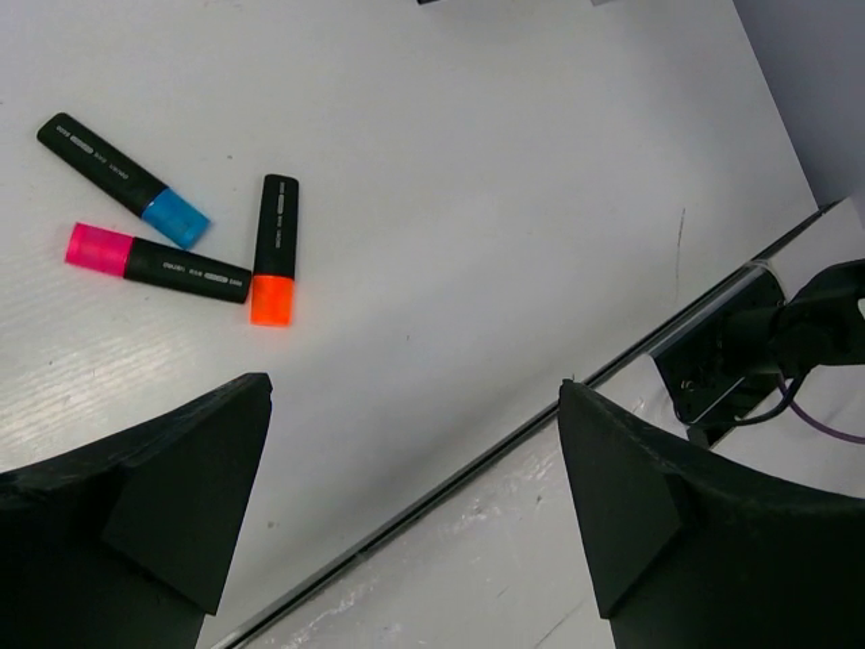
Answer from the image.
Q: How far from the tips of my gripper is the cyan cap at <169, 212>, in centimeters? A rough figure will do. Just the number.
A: 26
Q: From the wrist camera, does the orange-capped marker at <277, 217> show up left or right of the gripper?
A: left
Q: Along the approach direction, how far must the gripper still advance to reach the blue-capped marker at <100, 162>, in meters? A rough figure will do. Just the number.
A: 0.20
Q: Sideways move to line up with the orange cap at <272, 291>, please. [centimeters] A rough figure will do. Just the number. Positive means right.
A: -10
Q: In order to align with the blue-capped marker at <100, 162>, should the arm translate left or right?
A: left
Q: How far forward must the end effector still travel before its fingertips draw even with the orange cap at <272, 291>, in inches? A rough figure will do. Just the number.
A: 6
